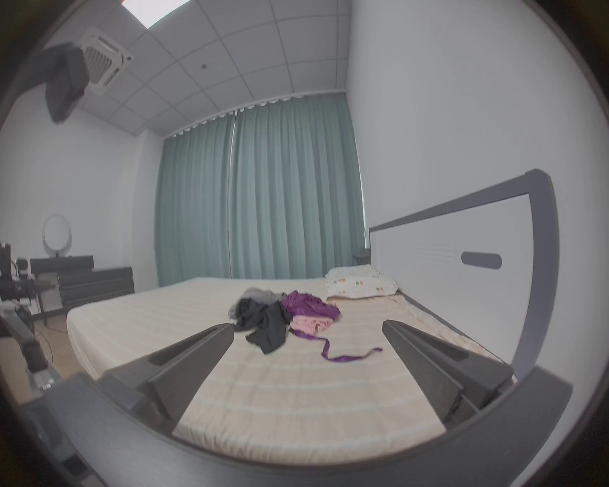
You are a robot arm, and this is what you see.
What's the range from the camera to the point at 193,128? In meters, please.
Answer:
2.157 m.
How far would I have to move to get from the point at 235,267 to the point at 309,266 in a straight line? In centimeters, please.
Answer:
97.7 cm.
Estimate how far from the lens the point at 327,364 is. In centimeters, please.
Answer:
39.7 cm.
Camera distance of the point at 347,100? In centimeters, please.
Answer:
183.1 cm.
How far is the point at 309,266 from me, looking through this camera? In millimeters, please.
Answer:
1956 mm.
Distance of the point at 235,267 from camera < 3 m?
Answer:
Yes.
